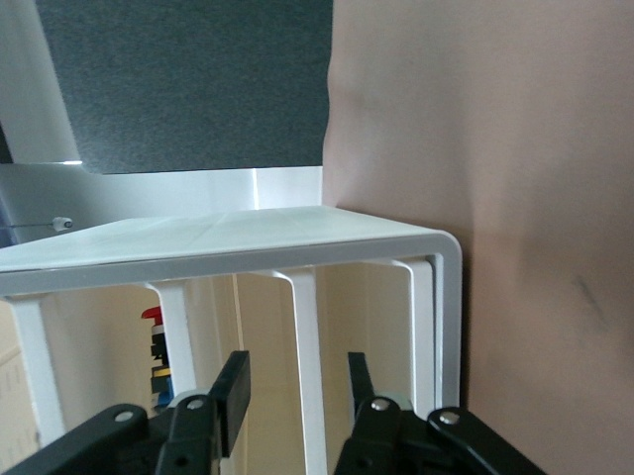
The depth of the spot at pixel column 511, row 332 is 18 cm.
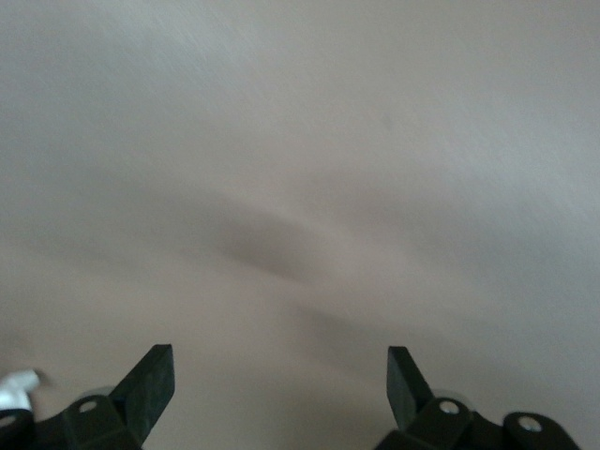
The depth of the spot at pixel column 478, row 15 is 18 cm.
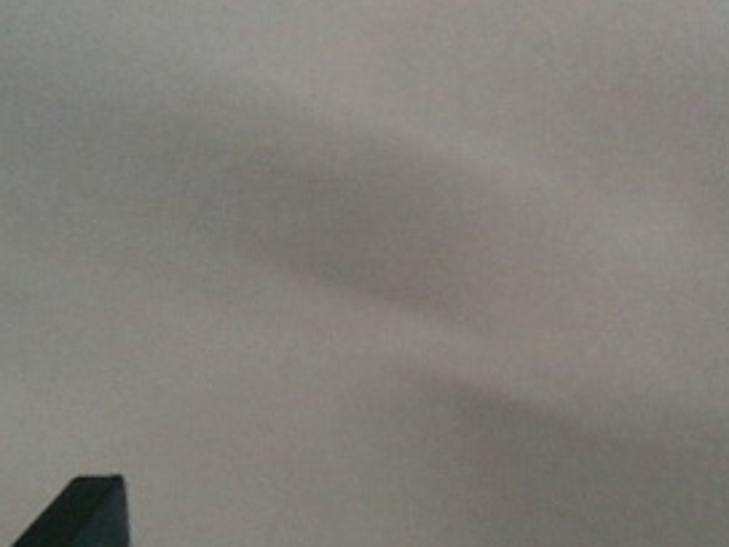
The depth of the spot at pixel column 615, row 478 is 23 cm.
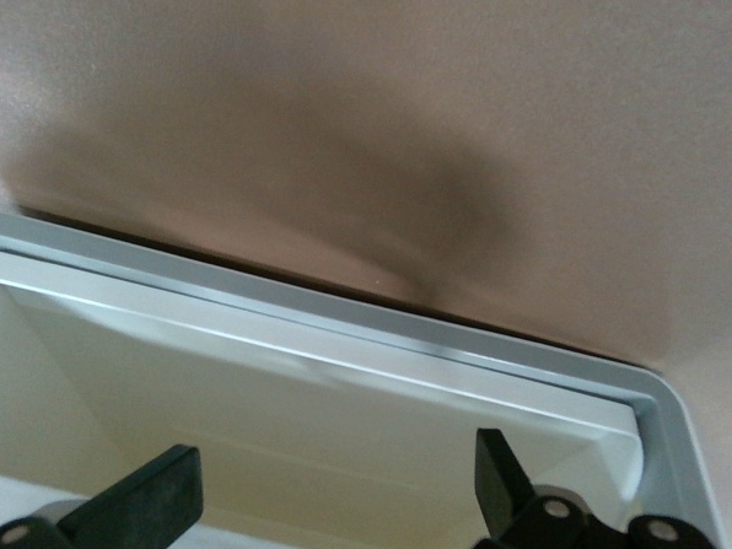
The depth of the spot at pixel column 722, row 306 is 15 cm.
